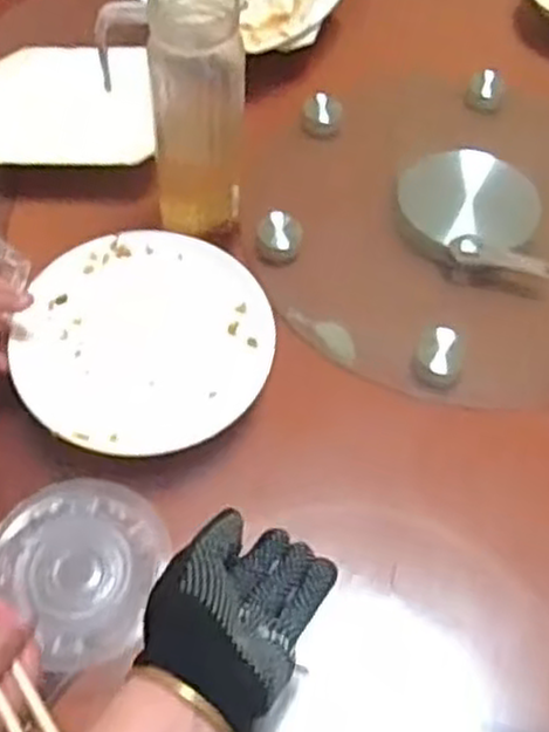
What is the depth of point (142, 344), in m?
0.750
